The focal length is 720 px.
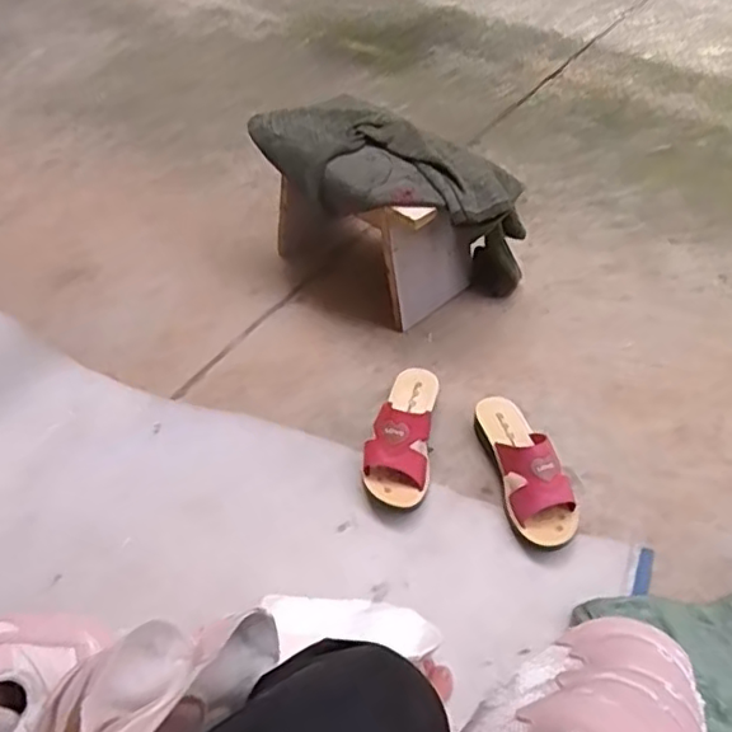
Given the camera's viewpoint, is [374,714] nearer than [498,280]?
Yes

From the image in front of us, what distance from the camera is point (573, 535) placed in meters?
0.874

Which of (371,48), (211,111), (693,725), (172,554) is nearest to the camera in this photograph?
(693,725)

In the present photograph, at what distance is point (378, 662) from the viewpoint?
1.322 feet

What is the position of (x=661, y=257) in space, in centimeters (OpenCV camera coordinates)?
(52.1, -19.1, 126.3)

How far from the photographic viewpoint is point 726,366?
1088 mm

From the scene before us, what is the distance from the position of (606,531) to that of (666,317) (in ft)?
1.394

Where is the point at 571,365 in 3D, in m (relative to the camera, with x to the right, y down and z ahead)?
(0.312, -0.001, 1.090)

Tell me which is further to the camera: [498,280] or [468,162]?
[498,280]

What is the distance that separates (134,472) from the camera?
3.156 ft

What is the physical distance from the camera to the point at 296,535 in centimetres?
89.5

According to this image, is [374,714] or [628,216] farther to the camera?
[628,216]

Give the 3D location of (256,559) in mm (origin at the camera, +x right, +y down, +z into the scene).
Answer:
(-135, 238, 880)

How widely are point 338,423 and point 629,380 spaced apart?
1.442ft

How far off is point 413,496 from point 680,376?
0.469m

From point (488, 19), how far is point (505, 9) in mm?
97

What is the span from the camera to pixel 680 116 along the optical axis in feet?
5.265

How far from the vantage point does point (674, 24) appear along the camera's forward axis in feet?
6.352

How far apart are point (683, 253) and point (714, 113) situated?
1.754 feet

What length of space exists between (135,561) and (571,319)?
74.5 cm

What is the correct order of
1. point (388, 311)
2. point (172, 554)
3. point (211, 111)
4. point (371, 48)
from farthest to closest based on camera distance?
point (371, 48), point (211, 111), point (388, 311), point (172, 554)

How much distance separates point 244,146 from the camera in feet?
4.890

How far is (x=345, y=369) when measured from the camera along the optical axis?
3.562 feet
